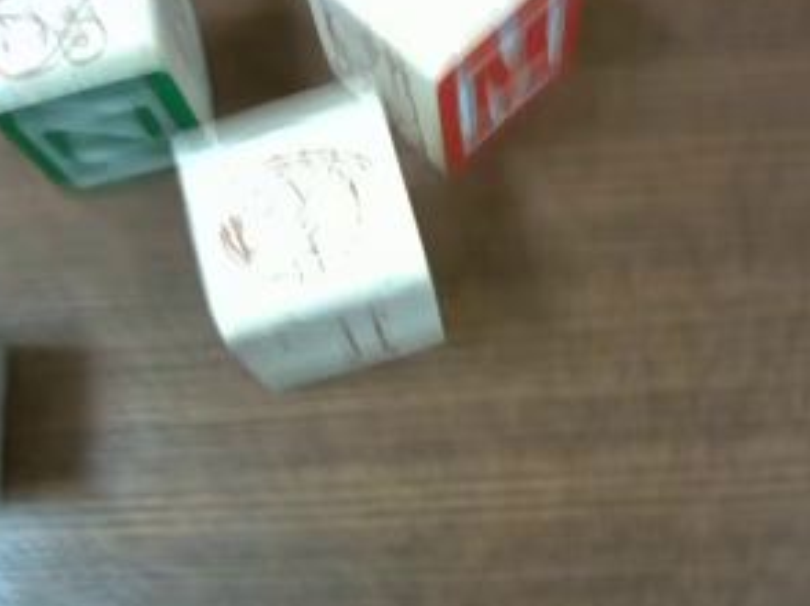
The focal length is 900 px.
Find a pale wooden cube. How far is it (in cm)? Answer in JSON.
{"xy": [301, 213], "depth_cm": 12.6}
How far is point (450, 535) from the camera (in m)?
0.143
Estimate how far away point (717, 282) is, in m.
0.145
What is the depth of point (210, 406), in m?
0.154
